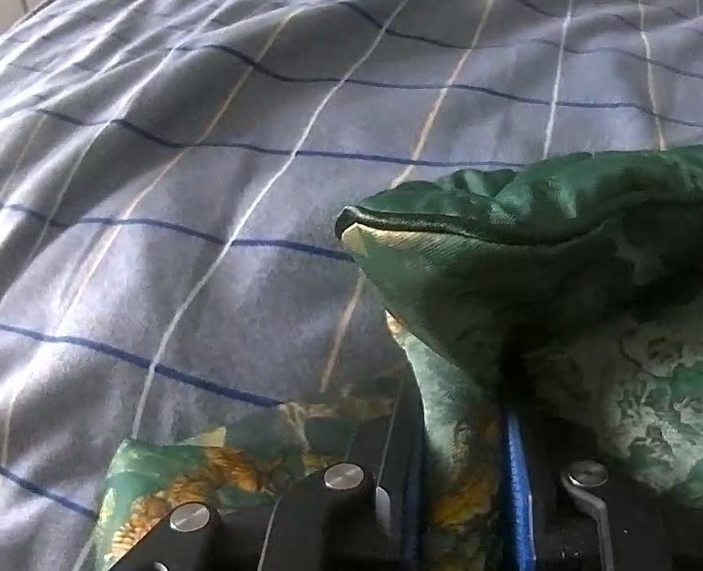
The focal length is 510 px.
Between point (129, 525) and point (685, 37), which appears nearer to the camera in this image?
point (129, 525)

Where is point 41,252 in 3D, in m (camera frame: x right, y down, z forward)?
(-0.133, -0.011, 0.186)

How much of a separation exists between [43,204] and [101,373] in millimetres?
92

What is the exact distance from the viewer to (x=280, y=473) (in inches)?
3.99

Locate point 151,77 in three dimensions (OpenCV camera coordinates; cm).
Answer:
(-10.0, -9.5, 21.7)

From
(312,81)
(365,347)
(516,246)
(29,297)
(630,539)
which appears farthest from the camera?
(312,81)

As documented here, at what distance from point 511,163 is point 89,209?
173 mm

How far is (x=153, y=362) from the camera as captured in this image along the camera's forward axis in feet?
0.493

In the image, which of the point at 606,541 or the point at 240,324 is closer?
the point at 606,541

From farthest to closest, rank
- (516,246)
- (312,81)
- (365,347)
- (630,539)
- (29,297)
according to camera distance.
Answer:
1. (312,81)
2. (29,297)
3. (365,347)
4. (516,246)
5. (630,539)

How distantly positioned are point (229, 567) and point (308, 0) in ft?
1.240

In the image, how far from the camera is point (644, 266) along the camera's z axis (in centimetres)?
10.2

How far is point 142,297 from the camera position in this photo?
0.166 metres

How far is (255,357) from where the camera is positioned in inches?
5.73

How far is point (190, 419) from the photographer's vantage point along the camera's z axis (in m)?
0.139

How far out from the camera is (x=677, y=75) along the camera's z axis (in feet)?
0.692

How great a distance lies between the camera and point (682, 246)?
0.102 metres

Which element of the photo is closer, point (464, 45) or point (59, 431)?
point (59, 431)

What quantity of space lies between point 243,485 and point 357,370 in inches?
1.98

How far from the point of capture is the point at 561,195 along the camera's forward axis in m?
0.090

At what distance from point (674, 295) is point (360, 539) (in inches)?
3.66

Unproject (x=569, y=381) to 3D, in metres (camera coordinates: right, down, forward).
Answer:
(0.048, 0.022, 0.106)

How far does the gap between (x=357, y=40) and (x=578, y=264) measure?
0.638 ft
